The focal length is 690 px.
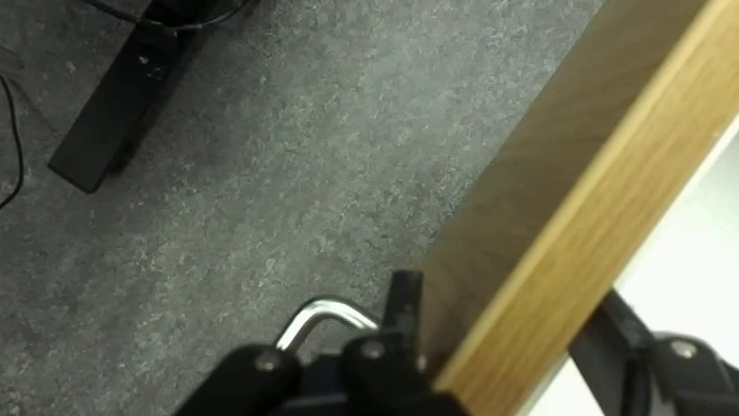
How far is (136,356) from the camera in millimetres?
1000

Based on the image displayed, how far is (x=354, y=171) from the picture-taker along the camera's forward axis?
100.2 centimetres

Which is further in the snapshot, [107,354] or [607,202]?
[107,354]

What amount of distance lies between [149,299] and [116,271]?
0.203 ft

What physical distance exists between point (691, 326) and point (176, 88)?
0.865m

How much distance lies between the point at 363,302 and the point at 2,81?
609 mm

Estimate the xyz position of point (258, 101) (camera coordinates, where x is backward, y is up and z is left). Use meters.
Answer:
(-0.999, 0.153, 0.160)

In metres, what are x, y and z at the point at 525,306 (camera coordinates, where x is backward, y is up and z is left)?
(-0.128, -0.018, -0.029)

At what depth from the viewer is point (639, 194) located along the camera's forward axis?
125 mm

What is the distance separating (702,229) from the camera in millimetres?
264

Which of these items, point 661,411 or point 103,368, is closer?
point 661,411

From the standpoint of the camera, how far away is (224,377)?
11.6cm

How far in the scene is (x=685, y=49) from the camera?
121 millimetres

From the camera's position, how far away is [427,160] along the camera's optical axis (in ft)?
3.289

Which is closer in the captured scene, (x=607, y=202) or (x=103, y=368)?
(x=607, y=202)

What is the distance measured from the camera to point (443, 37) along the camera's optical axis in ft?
3.269

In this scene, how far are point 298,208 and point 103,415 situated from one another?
0.418 meters

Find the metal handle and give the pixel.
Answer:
[325, 309]
